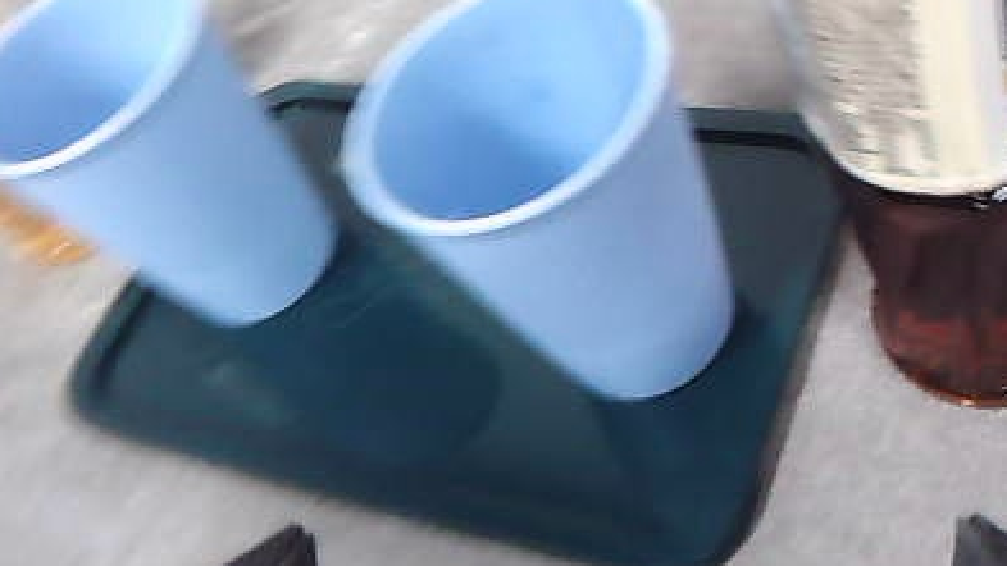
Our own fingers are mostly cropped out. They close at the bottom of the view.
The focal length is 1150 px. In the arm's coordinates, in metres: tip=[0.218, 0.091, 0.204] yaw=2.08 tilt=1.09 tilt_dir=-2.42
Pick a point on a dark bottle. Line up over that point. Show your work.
Dark bottle: at (946, 32)
Spot straight below the gripper: below the picture
Gap right in the picture ~ 0.044 m
Gap up in the picture ~ 0.114 m
Picture right, in the arm's axes = (cos(yaw), sin(yaw)) = (cos(2.08), sin(2.08)) = (-0.487, 0.873)
Picture up, in the arm's axes = (-sin(yaw), cos(yaw)) = (-0.873, -0.487)
Move = gap right * picture right + gap up * picture up = 0.044 * (-0.487, 0.873) + 0.114 * (-0.873, -0.487) = (-0.121, -0.017) m
Goal = tip + move = (0.218, 0.091) + (-0.121, -0.017) = (0.097, 0.074) m
Length of the move = sqrt((-0.121)**2 + (-0.017)**2) = 0.122 m
Lined up already (within 0.02 m)? 0.122 >= 0.02, so no
